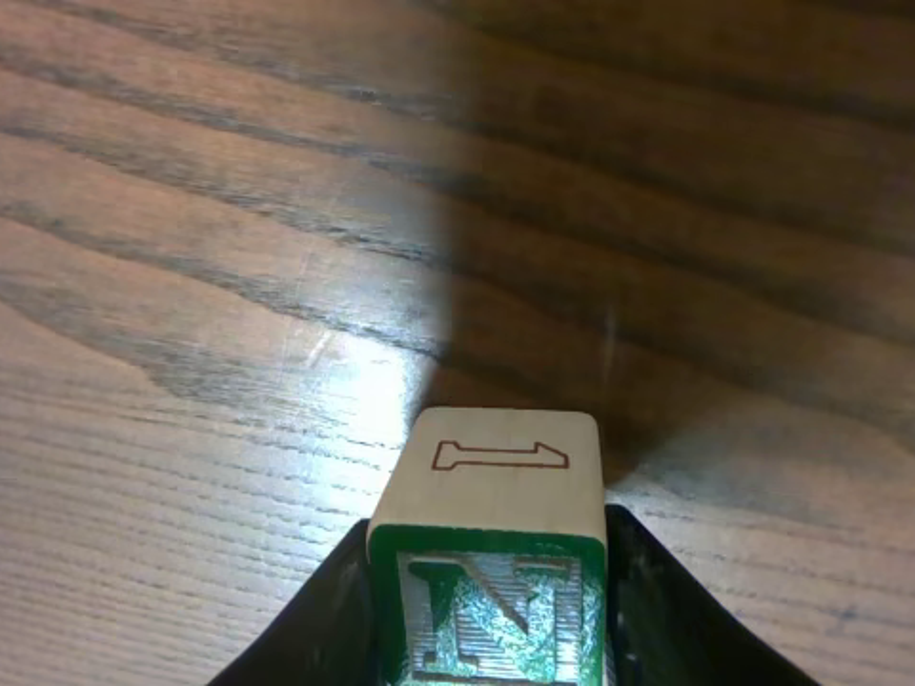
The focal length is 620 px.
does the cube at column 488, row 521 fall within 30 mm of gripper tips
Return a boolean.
true
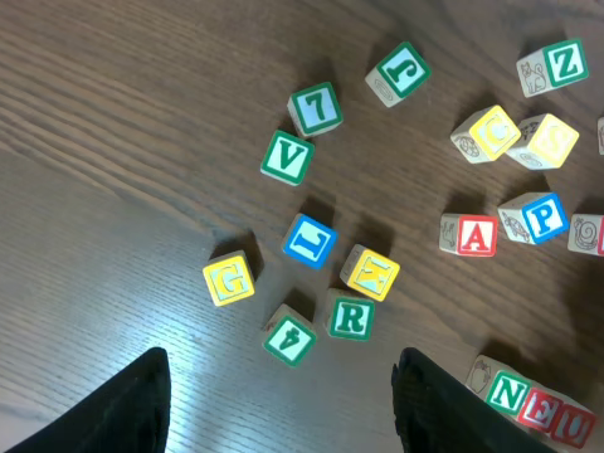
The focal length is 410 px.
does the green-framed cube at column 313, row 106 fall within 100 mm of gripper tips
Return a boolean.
false
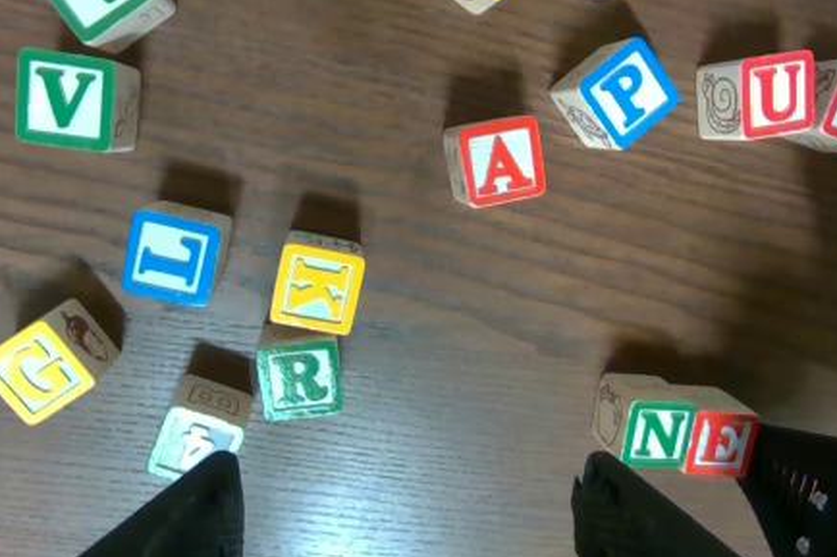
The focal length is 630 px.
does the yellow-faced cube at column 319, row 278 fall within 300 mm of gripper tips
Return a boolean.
true
